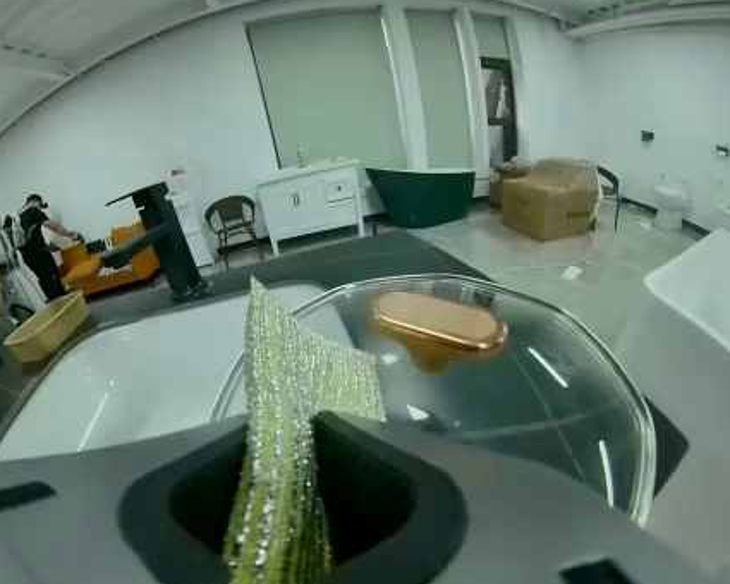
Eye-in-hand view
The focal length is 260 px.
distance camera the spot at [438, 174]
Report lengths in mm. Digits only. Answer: 2485
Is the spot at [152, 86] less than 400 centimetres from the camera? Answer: yes
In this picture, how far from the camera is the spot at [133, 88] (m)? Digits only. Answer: 1.60
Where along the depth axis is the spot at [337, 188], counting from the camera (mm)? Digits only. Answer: 2446
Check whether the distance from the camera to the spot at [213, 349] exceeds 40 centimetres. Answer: no
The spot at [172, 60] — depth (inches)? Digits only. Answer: 65
